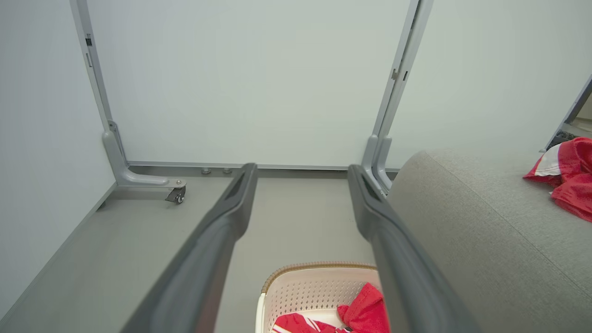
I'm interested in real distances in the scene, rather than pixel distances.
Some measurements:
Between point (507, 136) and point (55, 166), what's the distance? 164 cm
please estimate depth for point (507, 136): 104 cm
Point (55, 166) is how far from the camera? 48 cm
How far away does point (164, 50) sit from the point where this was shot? 66 cm
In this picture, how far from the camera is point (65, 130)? 50 cm
